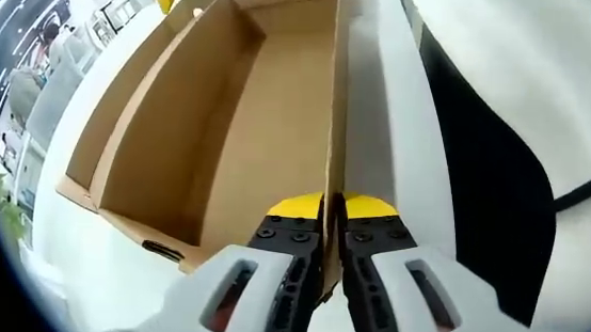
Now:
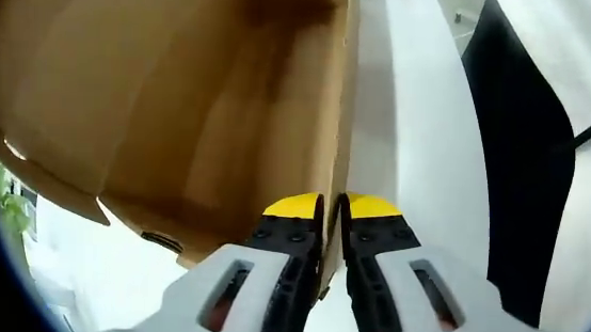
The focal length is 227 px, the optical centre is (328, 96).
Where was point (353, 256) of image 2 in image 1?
on the gripper
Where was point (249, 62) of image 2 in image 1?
[223, 93]
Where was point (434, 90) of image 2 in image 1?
[399, 112]
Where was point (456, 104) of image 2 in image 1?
[422, 124]
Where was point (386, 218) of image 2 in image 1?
on the gripper
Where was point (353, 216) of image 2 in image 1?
on the gripper
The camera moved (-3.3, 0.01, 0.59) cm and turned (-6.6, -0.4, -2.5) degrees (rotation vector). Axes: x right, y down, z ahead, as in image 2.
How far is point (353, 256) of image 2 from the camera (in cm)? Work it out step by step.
Match in image 1: it moves with the camera, so can't triangulate
Depth by eye ≈ 6.1 cm
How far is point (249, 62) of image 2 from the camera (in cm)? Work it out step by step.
Match in image 1: (223, 93)
Lens distortion: too large to triangulate
Depth by eye ≈ 24.7 cm
